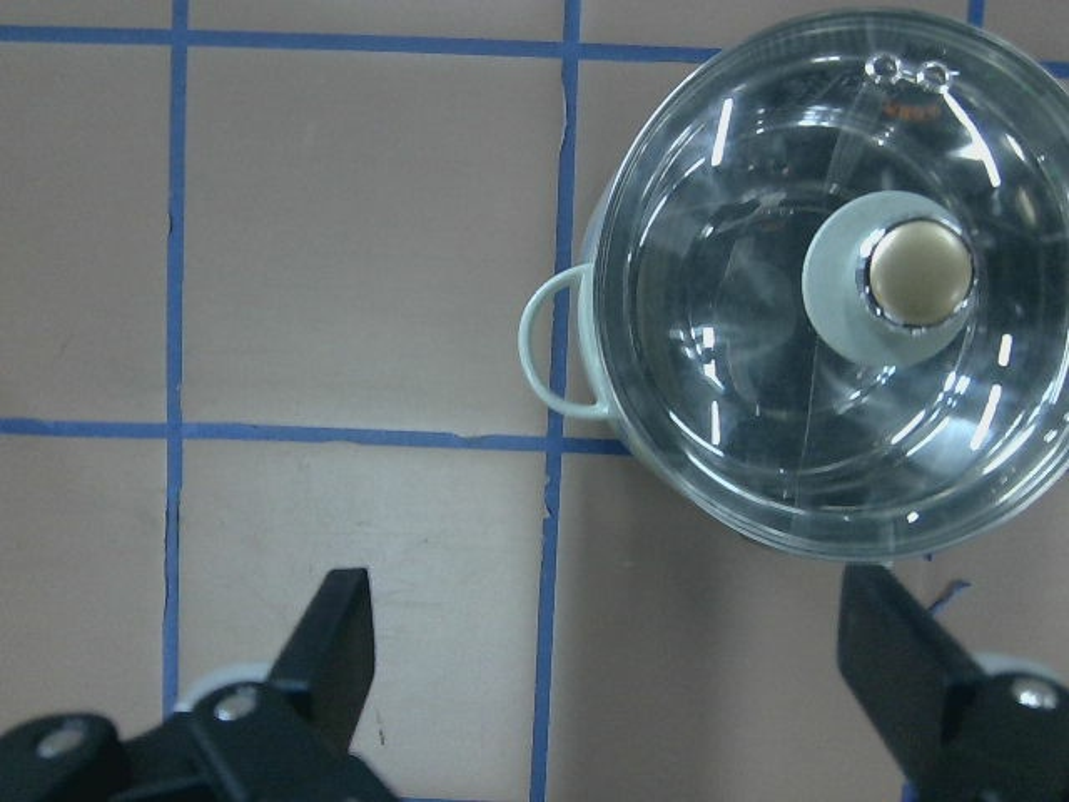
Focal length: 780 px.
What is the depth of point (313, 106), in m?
0.476
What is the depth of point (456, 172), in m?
0.478
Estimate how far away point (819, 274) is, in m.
0.313
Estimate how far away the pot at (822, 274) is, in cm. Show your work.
Actual span ≈ 23.8 cm
Opposite edges: (711, 515), (1016, 51)
Span in pixels = √((1016 - 711)² + (515 - 51)²) = 555 px
Distance from the camera = focal length · actual span / span in pixels = 780 · 23.8 / 555 = 33.4 cm
